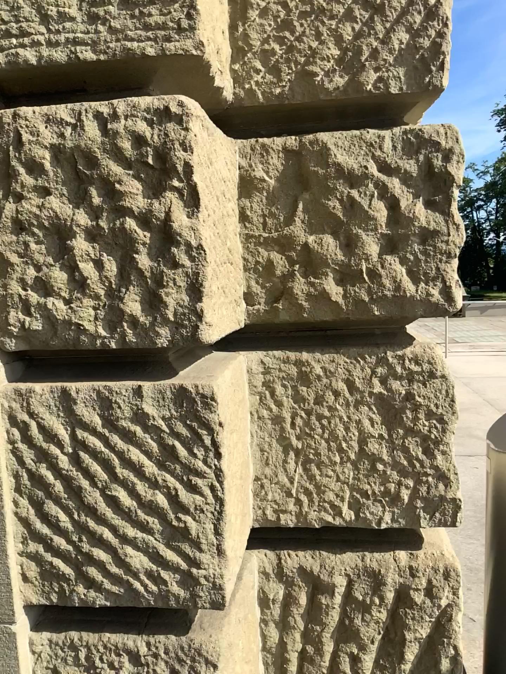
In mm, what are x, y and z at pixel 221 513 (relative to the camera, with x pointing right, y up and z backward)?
(-58, -350, -1073)

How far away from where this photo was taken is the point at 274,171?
1.33 metres

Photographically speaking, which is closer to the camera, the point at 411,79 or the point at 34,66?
the point at 34,66

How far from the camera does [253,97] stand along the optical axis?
130 centimetres

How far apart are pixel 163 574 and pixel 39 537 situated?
0.25 meters

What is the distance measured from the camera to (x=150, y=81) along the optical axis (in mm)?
1057

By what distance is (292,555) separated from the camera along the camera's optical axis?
1.41m

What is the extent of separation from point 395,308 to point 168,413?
60 cm

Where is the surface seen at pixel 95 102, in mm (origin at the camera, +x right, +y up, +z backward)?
(-281, 406, -1007)

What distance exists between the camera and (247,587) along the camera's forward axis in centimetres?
140

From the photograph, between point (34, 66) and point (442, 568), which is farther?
point (442, 568)

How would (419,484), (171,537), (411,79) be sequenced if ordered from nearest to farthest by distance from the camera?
(171,537), (411,79), (419,484)

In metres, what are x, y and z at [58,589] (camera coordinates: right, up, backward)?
(-0.38, -0.51, -1.10)

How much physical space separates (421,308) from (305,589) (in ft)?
2.48

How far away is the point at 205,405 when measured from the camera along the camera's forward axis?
3.38 ft

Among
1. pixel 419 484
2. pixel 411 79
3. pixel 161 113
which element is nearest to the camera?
pixel 161 113

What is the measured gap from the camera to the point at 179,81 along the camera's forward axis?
1.08m

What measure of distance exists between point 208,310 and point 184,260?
0.35ft

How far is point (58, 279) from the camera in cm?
103

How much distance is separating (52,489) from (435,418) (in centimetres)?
86

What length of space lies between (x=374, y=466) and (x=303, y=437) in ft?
0.61

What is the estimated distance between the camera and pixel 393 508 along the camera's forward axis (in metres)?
1.37

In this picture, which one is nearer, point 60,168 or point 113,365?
point 60,168
